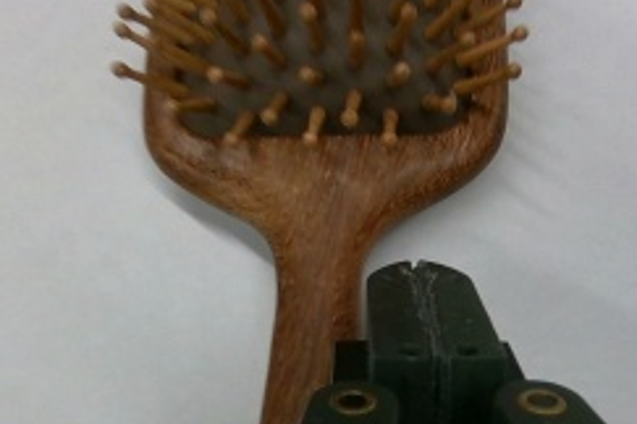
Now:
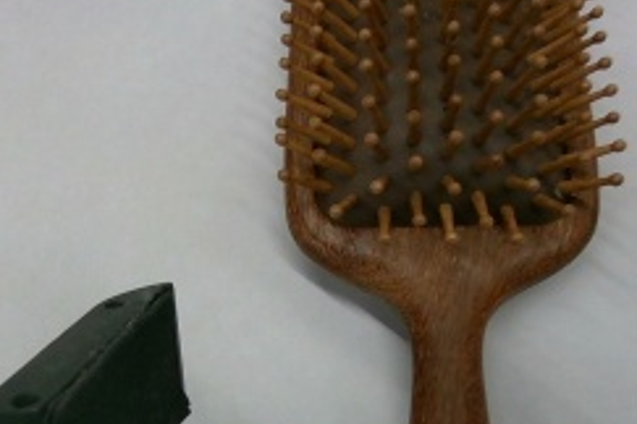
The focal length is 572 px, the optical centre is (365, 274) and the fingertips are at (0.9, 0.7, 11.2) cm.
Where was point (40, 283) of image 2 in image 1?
out of view
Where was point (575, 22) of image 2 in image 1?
out of view
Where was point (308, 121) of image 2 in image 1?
[168, 18]
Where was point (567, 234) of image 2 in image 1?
[464, 144]
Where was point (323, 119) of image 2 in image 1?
[185, 14]
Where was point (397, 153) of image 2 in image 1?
[260, 47]
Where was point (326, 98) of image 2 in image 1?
out of view
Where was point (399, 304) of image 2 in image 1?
[263, 226]
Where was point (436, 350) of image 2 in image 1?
[300, 277]
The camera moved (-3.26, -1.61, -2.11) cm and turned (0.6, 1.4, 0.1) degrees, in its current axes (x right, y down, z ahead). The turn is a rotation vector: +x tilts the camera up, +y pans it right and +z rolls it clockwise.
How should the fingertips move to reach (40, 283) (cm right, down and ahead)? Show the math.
Same point in image 1: out of view, so can't triangulate
Depth by eye ≈ 15.9 cm
Right of the camera = (x - centre x) * depth / focal length = (40 - 365) * 15.9 / 572 = -9.0 cm
Down from the camera = (y - centre y) * depth / focal length = (283 - 274) * 15.9 / 572 = 0.3 cm
Offset = (right, down, depth) - fingertips = (-9.0, 0.3, 15.9) - (0.9, 0.7, 11.2) = (-9.9, -0.4, 4.7) cm
Would closing now pinch that exact spot? no
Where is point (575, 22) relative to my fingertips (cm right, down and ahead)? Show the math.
Same point in image 1: out of view, so can't triangulate
Depth by eye ≈ 14.4 cm
Right of the camera = (x - centre x) * depth / focal length = (575 - 365) * 14.4 / 572 = 5.3 cm
Down from the camera = (y - centre y) * depth / focal length = (22 - 274) * 14.4 / 572 = -6.3 cm
Offset = (right, down, depth) - fingertips = (5.3, -6.3, 14.4) - (0.9, 0.7, 11.2) = (4.4, -7.0, 3.2) cm
Would closing now pinch that exact spot? no
